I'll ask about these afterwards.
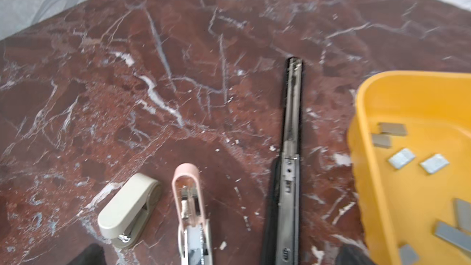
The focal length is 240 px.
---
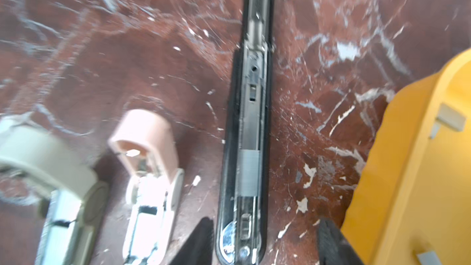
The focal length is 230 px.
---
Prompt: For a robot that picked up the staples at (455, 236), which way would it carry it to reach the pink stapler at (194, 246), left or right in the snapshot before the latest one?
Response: Left.

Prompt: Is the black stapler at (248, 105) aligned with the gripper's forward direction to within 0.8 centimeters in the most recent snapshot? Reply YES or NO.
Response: NO.

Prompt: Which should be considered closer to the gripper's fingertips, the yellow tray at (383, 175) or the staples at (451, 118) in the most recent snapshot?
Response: The yellow tray.

